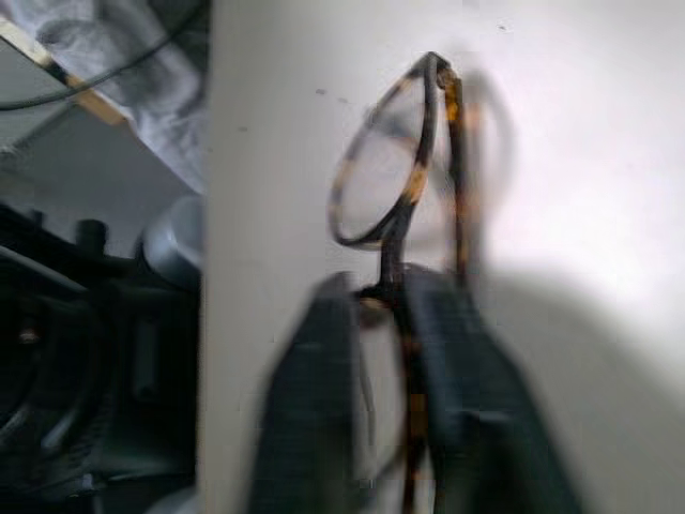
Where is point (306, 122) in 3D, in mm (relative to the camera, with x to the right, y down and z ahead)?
(-13, -56, 175)

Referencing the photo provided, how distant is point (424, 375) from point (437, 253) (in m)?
0.06

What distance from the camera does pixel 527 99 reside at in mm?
124

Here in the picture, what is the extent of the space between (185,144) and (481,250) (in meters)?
0.83

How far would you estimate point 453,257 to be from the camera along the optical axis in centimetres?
11.6

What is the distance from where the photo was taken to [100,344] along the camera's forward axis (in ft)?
0.87

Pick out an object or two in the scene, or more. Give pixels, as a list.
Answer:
- glasses [387, 182]

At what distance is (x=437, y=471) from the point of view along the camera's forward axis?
6.4 centimetres

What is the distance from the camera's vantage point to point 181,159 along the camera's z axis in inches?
33.62

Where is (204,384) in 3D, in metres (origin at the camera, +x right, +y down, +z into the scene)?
(-0.047, 0.045, 0.150)

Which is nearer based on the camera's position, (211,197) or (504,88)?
(504,88)

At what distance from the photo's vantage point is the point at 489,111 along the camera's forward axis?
0.421 ft

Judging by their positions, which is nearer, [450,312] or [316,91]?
[450,312]

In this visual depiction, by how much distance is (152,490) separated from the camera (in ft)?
0.87

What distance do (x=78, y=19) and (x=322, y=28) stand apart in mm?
630

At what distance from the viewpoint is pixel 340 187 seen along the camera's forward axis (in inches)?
5.91

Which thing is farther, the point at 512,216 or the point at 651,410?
the point at 512,216

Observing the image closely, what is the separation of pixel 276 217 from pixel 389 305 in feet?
0.24
